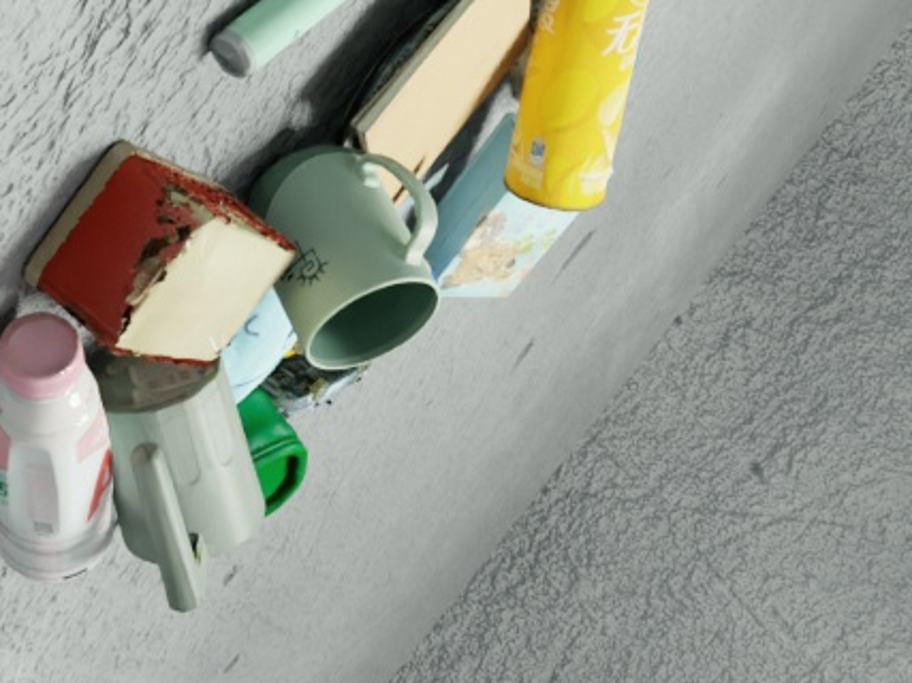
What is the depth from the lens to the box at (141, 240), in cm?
99.0
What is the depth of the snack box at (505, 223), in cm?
142.7
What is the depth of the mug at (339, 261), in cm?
109.9
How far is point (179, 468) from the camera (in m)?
1.037
